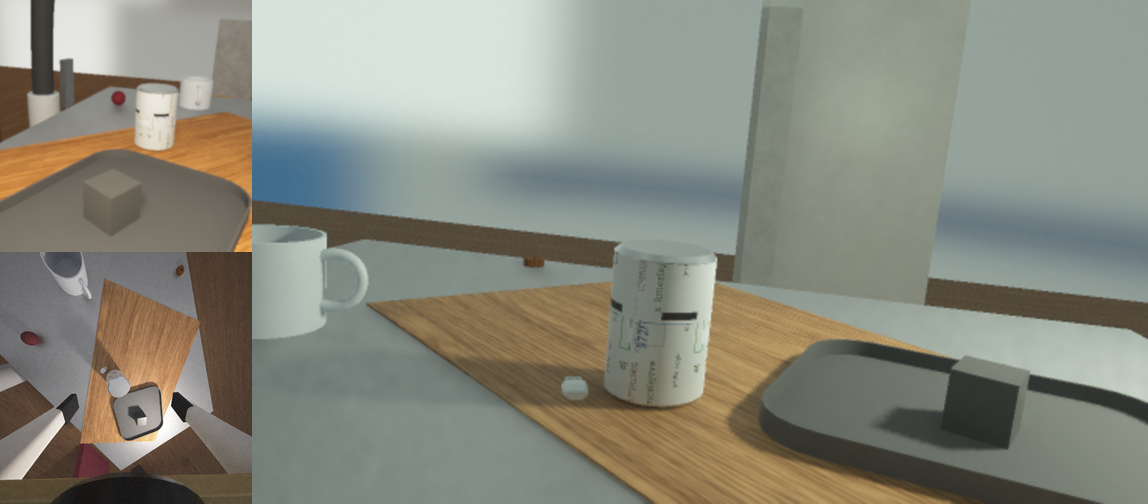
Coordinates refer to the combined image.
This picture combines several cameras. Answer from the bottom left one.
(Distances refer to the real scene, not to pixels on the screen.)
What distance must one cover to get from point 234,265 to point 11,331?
2.00 m

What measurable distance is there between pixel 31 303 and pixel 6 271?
0.08 m

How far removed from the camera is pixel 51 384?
14.25 inches

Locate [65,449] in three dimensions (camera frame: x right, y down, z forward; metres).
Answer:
(-0.769, 0.918, 1.225)

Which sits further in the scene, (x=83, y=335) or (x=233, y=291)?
(x=233, y=291)

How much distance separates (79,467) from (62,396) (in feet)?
3.44

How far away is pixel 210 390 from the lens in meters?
1.52

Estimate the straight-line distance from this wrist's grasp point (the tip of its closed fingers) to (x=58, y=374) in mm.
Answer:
354

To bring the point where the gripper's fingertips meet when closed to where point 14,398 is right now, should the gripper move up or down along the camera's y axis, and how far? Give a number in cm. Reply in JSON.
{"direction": "down", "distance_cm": 16.7}

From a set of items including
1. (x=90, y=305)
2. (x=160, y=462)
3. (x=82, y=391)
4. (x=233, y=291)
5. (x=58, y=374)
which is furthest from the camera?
(x=160, y=462)

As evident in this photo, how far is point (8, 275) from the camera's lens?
0.26 metres

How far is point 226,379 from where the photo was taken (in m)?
1.53

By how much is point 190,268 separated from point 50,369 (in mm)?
1509

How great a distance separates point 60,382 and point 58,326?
0.20 m

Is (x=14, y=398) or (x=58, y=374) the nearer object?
(x=58, y=374)

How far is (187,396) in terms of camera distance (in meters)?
0.54

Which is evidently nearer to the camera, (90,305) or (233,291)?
(90,305)

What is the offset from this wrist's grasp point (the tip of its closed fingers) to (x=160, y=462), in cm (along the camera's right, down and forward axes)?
(64.1, 154.2, 166.9)

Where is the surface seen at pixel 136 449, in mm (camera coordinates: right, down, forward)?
(63, 427, 574)

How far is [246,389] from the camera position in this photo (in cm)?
172.5

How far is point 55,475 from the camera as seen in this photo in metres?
1.31

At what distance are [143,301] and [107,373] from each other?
0.30 meters

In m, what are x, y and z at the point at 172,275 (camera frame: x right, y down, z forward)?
(0.167, -0.370, 0.347)

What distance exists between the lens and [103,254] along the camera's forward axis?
28.9cm

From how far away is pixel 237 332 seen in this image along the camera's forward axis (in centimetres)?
130.5

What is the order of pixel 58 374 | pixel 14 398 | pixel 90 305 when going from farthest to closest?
pixel 14 398 > pixel 58 374 > pixel 90 305

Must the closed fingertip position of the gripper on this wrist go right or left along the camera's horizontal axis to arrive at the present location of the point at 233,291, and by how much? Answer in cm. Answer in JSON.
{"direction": "right", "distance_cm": 125.7}
